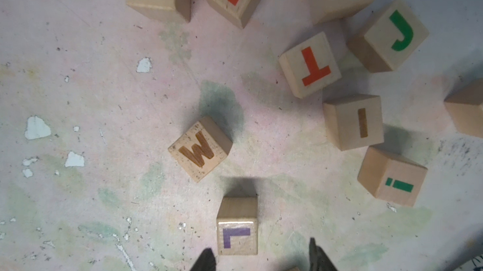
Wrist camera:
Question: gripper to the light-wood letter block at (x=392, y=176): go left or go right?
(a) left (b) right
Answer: (b) right

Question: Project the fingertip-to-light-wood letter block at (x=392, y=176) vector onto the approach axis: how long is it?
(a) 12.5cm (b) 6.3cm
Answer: (b) 6.3cm

